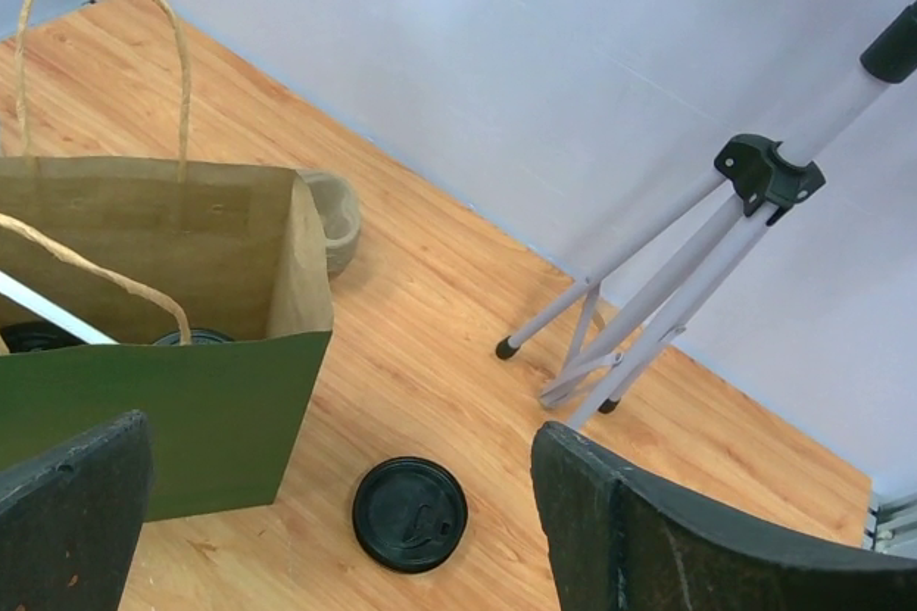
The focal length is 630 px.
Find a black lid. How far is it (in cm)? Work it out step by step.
Pixel: (409, 511)
Edge pixels: (357, 493), (461, 535)
Span in pixels = √((461 - 357)² + (535 - 493)²) = 112 px
True span ≈ 9.1 cm
Distance from the camera = focal length · true span / span in pixels = 630 · 9.1 / 112 = 51.2 cm
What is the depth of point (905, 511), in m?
0.674
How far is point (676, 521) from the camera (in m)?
0.082
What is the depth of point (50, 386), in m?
0.287
